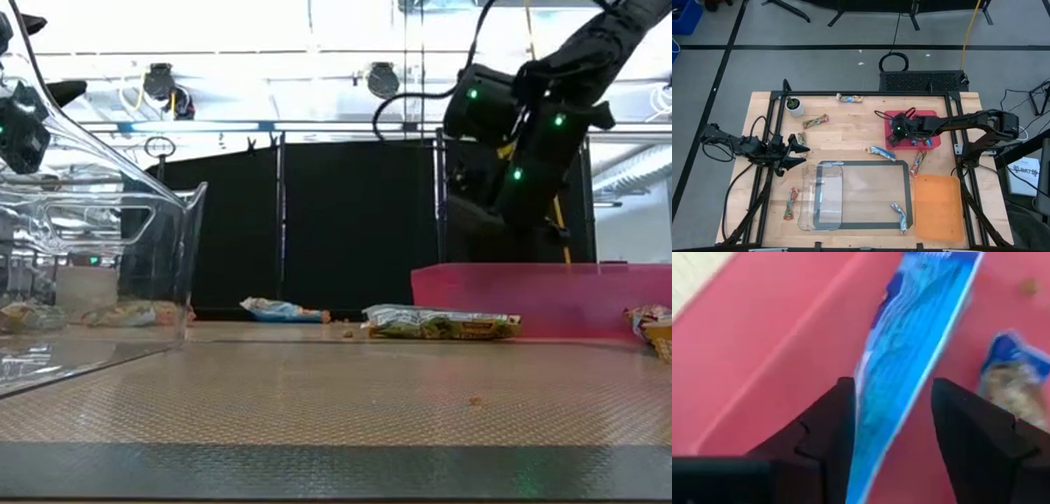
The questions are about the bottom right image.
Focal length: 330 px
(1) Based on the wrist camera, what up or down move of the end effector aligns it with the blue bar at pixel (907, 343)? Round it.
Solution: up: 1 cm
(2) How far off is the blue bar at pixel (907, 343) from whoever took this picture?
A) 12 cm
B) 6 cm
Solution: A) 12 cm
